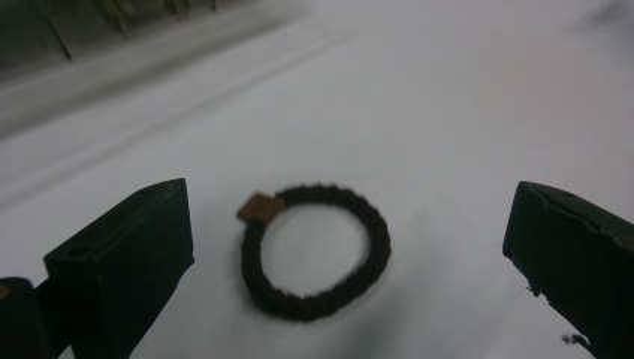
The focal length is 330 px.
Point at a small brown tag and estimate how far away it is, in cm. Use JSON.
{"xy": [262, 207], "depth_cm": 14.8}
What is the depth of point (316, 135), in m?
0.177
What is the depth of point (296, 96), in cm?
19.3
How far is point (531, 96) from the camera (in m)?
0.217
